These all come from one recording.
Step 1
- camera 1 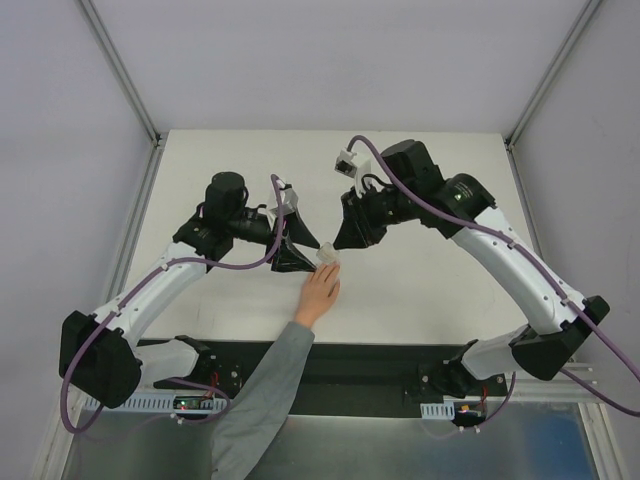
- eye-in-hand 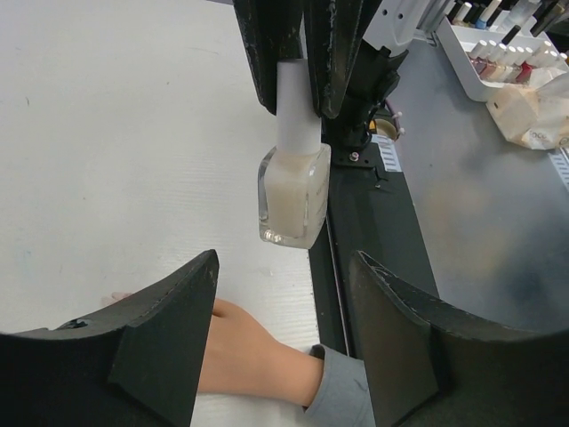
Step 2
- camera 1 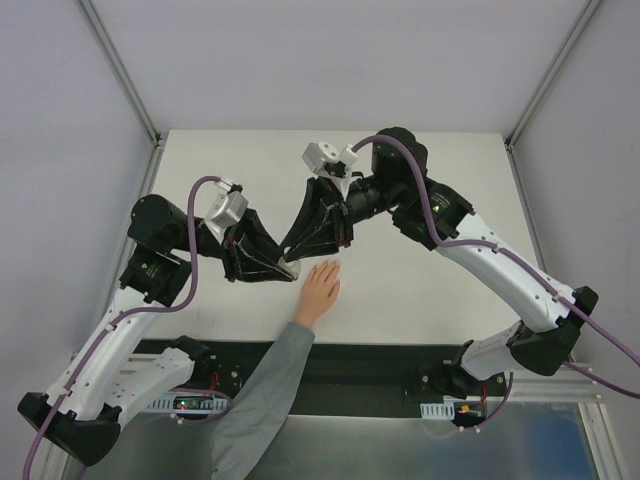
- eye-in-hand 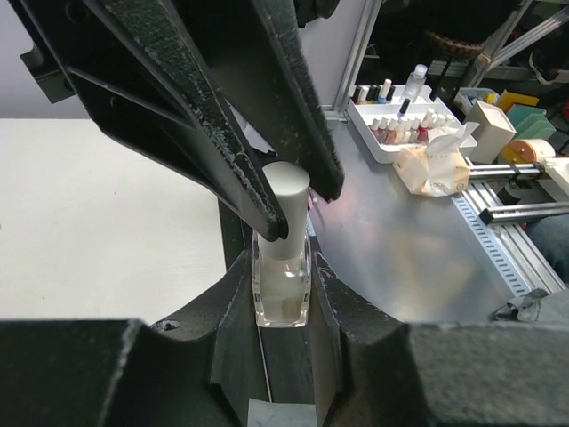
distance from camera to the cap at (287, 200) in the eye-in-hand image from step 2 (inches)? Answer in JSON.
{"result_in": 3.9}
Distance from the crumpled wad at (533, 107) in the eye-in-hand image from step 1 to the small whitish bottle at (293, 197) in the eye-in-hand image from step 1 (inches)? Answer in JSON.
{"result_in": 26.0}
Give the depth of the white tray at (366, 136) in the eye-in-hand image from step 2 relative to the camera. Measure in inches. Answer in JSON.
{"result_in": 32.5}
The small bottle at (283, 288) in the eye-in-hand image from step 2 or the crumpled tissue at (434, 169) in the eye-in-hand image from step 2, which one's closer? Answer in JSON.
{"result": "small bottle"}
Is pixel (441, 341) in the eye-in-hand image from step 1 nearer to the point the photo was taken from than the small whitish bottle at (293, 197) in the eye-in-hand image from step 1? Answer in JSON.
{"result": true}
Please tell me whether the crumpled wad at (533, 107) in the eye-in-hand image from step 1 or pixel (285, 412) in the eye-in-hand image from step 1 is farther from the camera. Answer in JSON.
{"result": "crumpled wad at (533, 107) in the eye-in-hand image from step 1"}
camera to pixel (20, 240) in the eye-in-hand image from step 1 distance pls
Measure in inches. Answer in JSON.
{"result_in": 13.9}
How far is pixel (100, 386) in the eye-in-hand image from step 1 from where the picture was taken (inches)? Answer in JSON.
{"result_in": 2.3}
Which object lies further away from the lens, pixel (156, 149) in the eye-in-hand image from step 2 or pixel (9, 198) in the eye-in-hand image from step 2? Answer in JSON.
{"result": "pixel (9, 198) in the eye-in-hand image from step 2"}
